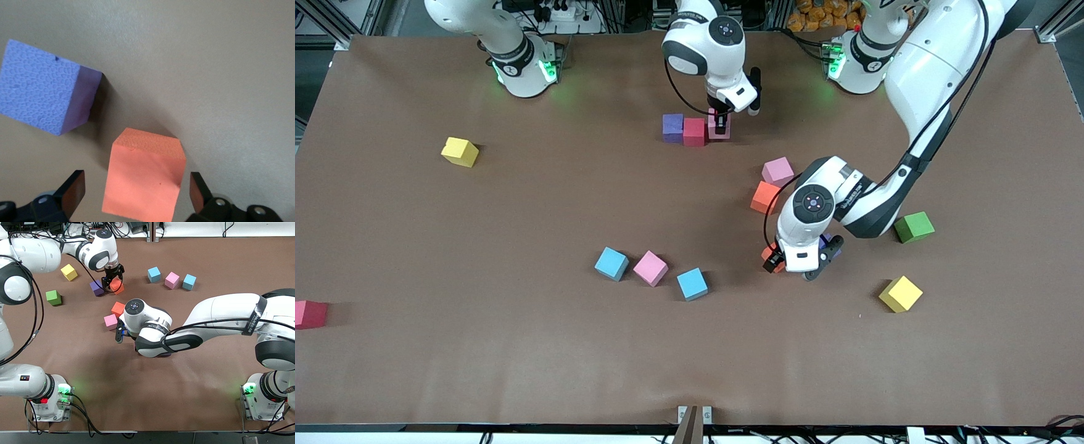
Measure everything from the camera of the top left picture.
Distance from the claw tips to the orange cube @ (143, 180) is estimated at two centimetres.
